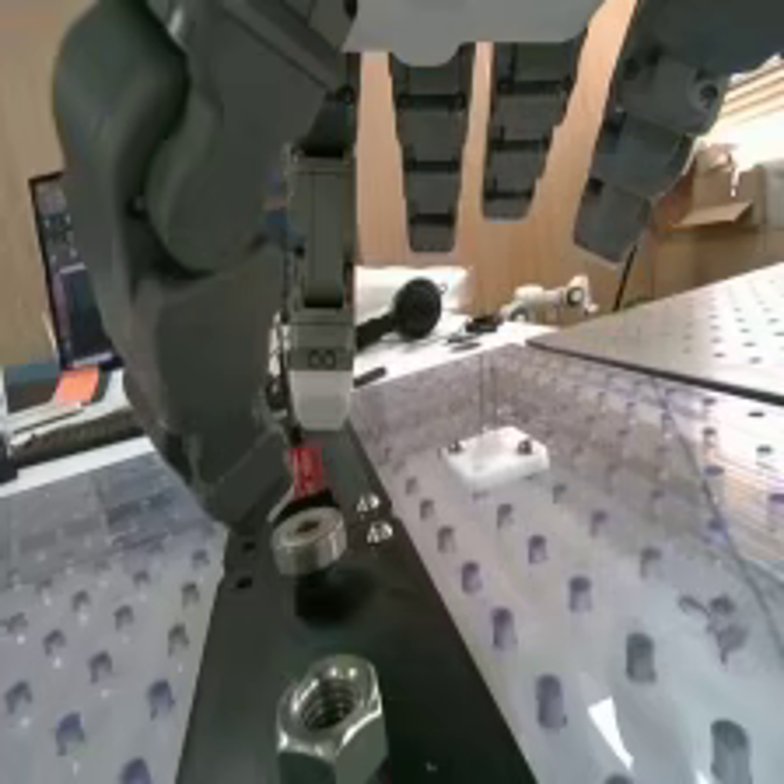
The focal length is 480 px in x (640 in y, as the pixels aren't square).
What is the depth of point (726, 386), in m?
0.249
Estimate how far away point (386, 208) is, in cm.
250.5
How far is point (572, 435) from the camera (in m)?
0.235
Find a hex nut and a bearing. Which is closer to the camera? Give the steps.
Hex nut: at (334, 740), depth ≈ 7.8 cm
Bearing: at (309, 547), depth ≈ 14.2 cm
Depths: 7.8 < 14.2
Answer: hex nut
